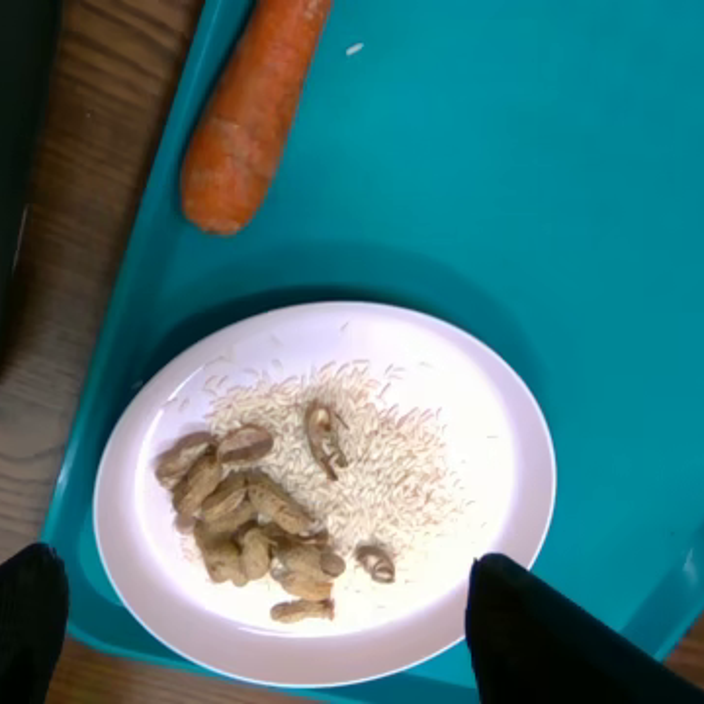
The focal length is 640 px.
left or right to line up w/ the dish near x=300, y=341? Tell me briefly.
The answer is right.

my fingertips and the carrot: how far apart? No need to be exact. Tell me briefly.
Roughly 13 cm.

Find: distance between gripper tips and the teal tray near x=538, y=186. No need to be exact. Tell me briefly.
19 cm, roughly.

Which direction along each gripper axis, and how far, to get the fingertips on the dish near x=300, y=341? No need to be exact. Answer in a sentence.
The gripper should go 1 cm right, 3 cm down and 14 cm forward.

